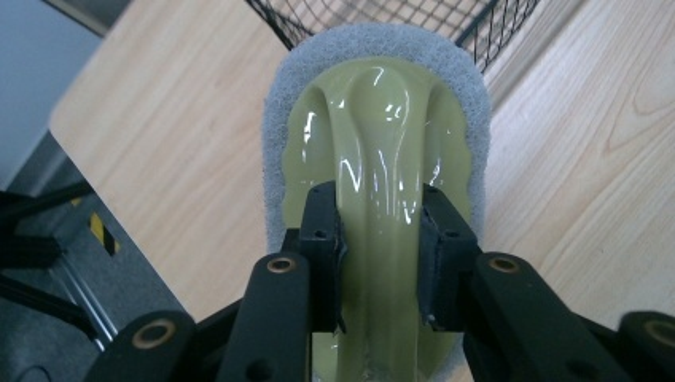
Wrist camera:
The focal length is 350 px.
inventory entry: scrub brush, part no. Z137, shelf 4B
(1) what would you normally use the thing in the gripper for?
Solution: scrubbing surfaces clean
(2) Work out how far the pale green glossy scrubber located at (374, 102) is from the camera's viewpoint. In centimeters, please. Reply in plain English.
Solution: Roughly 8.8 centimeters from the viewpoint.
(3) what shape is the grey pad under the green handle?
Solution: it's a long oval with rounded ends.
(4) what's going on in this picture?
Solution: a black two-fingered gripper is holding a scrubber with a shiny green handle over a light wood surface, with part of a black wire basket behind it.
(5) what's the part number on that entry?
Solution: Z137
